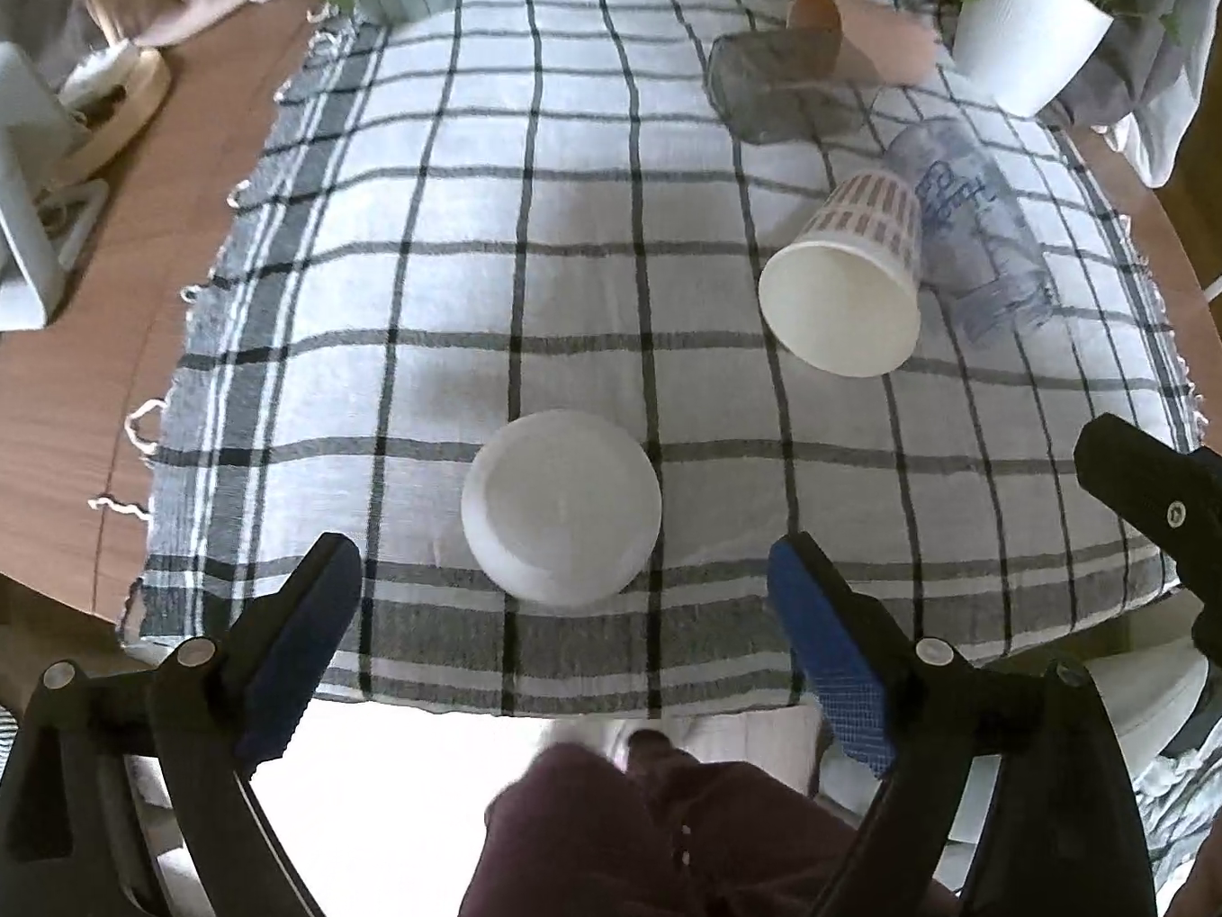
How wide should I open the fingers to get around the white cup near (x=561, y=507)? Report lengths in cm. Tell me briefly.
Around 6.2 centimetres, I'd say.
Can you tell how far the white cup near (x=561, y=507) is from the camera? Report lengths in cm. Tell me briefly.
It's roughly 16.0 centimetres from the lens.
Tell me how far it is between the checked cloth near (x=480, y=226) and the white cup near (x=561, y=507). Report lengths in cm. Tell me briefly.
Looks like 17.3 centimetres.
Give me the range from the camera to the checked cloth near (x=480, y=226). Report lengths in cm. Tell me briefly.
Estimated at 27.8 centimetres.
